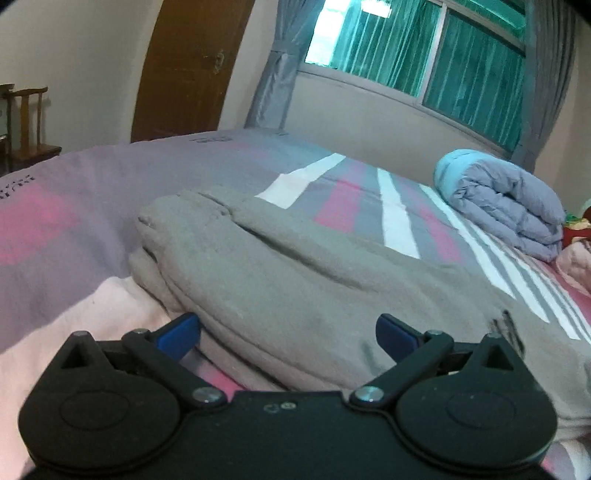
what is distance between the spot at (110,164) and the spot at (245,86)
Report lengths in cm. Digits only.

152

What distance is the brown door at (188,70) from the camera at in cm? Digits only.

154

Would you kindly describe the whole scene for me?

This is a bedroom seen from just above a bed, with a black gripper in the foreground. Some grey fabric lies across the patterned bedding, and a bulky quilt is folded up further back. Behind the bed are pale walls, a door and a curtained window.

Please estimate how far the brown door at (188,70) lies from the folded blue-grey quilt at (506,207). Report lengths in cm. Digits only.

201

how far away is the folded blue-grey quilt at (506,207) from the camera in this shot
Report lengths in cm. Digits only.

69

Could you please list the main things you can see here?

Bed, grey trousers or similar garment, folded quilt, window, curtains, door, wooden chair, gripper

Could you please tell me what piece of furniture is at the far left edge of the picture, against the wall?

It is a brown wooden chair.

